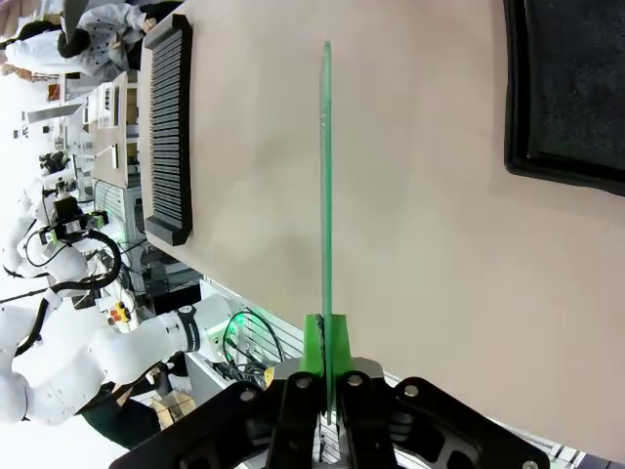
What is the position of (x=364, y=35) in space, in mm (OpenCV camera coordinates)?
(55, -226, 336)

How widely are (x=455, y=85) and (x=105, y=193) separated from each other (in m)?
2.28

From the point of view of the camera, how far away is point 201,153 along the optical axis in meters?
0.63

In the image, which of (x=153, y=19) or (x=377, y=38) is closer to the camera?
(x=377, y=38)

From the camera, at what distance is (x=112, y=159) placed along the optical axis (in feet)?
5.53

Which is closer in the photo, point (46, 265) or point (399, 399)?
point (399, 399)

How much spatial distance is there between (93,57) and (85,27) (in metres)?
0.22

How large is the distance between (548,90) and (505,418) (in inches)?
12.38

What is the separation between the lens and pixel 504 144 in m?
0.26

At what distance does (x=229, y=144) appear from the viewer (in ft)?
1.82

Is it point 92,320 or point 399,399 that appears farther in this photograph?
point 92,320

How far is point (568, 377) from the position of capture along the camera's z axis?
243 mm

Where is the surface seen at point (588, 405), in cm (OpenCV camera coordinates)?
(25.4, 15.1, 22.8)

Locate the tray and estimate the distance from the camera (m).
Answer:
(566, 88), 0.204 m

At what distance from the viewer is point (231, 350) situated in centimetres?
95.2

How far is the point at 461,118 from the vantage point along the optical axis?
0.29 meters

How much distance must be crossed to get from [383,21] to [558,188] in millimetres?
240

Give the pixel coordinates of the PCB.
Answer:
(324, 176)

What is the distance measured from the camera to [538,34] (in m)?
0.21
